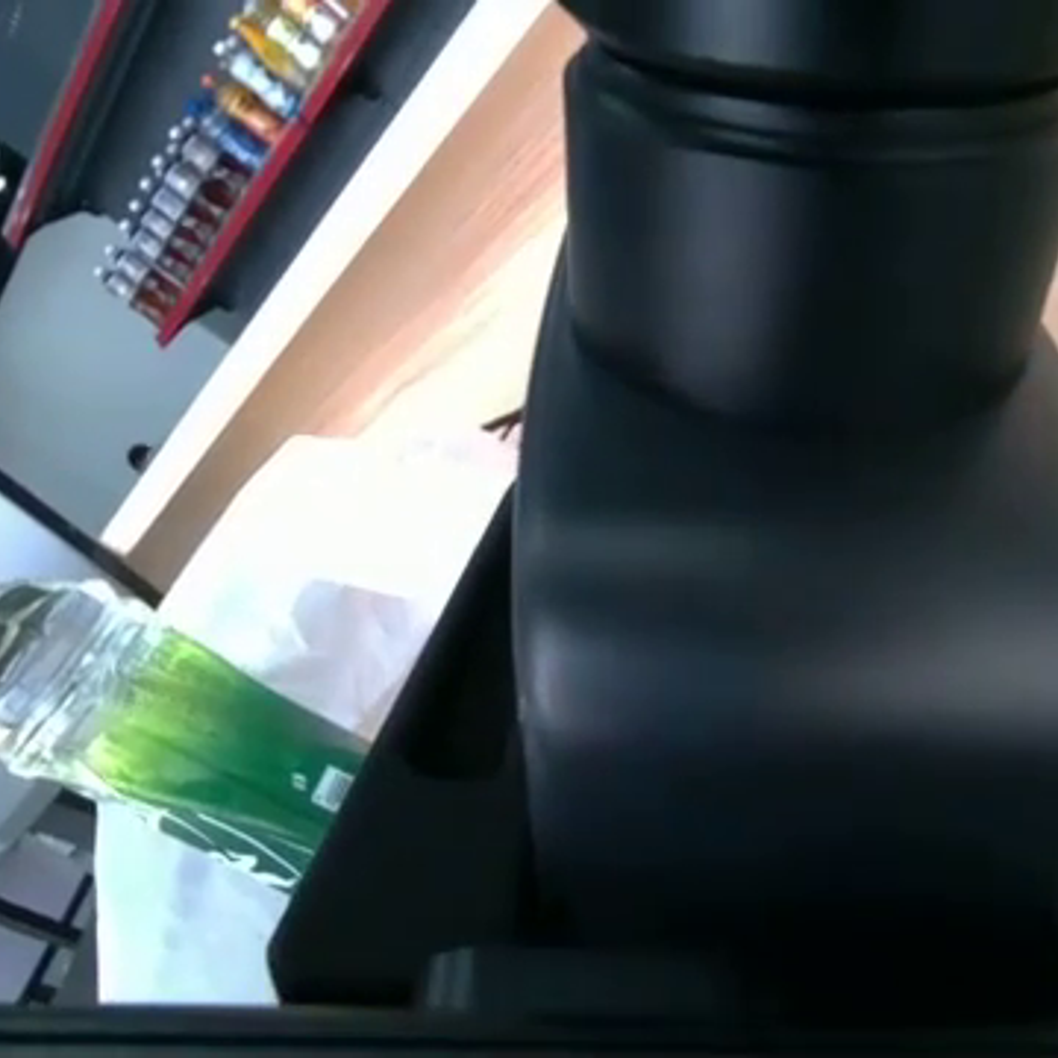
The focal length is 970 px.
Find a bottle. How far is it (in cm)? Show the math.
Position in the image: (80, 692)
Edge pixels: (34, 778), (119, 597)
Size in the image = sqrt((119 - 34)^2 + (778 - 597)^2) = 200 px
Real size: about 6.4 cm
Distance from the camera = focal length * real size / size in the image = 970 * 6.4 / 200 = 31.0 cm
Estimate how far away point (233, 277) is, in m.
2.471
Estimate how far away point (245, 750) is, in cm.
34.4
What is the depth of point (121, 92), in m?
2.216
